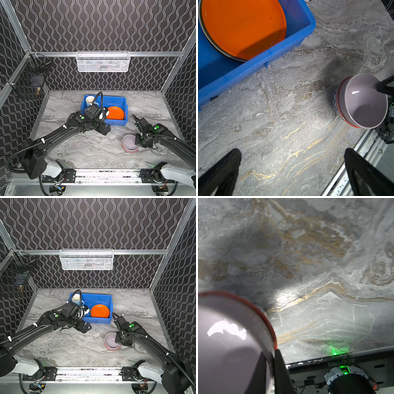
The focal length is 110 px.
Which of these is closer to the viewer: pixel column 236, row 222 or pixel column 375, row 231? pixel column 236, row 222
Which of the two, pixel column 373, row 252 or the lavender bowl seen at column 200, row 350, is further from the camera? pixel column 373, row 252
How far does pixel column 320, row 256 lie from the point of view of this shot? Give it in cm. 15 cm
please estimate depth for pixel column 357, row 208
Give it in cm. 13 cm
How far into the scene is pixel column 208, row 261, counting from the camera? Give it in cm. 12 cm
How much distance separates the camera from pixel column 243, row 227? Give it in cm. 12 cm
